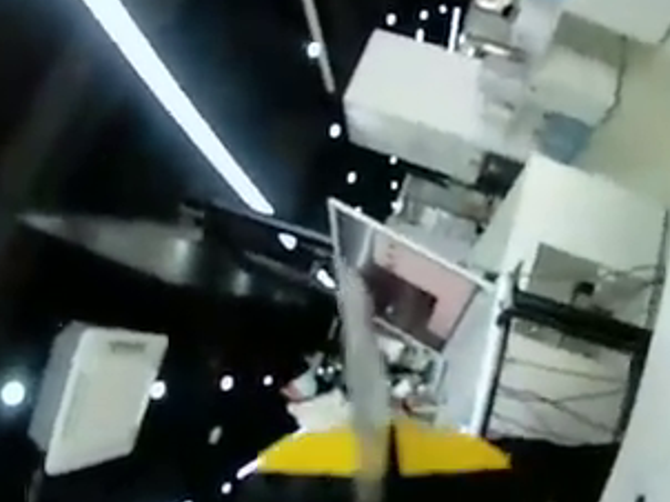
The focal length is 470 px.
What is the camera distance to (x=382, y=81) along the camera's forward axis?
14.848 ft

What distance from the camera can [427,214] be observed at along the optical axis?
5825 millimetres

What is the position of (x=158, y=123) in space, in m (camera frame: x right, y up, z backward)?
(-1.113, 0.771, -2.675)

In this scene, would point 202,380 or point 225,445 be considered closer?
point 202,380

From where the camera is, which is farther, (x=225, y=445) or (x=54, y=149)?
(x=225, y=445)

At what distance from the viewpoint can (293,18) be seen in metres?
3.548

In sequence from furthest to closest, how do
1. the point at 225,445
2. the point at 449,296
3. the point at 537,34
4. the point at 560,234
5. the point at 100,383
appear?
the point at 225,445, the point at 537,34, the point at 100,383, the point at 560,234, the point at 449,296

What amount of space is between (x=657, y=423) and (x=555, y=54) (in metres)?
3.495

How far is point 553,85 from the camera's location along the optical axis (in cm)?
314.3

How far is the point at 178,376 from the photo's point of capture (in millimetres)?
3838

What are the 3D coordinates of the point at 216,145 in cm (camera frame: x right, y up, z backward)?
(-76.6, 65.9, -284.8)

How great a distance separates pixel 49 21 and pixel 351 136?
394.6cm

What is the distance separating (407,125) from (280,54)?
5.048 ft

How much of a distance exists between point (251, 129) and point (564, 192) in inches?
105.53

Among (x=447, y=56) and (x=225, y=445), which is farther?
(x=225, y=445)

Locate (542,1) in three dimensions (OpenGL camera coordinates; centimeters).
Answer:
(136.1, 166.3, -255.1)

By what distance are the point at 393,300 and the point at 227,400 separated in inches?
182.02

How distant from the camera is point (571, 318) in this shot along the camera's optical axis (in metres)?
0.695

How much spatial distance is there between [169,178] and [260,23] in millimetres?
1355

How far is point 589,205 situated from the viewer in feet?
5.811

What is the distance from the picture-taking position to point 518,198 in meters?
1.967

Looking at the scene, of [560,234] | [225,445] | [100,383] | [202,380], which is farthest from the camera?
[225,445]

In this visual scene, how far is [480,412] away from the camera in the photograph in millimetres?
468
